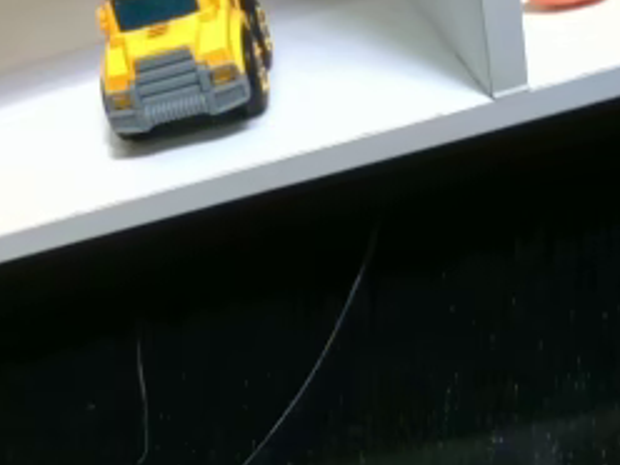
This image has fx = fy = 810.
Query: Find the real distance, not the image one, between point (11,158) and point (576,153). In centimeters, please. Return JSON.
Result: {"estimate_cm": 26.9}
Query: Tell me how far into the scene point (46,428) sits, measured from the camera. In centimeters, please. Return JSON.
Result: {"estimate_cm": 33.2}
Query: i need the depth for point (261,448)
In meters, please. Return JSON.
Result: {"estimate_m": 0.300}
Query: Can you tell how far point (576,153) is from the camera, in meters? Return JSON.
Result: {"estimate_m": 0.418}
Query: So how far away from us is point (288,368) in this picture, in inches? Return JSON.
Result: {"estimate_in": 13.1}
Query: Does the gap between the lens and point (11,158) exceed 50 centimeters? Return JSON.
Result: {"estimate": false}
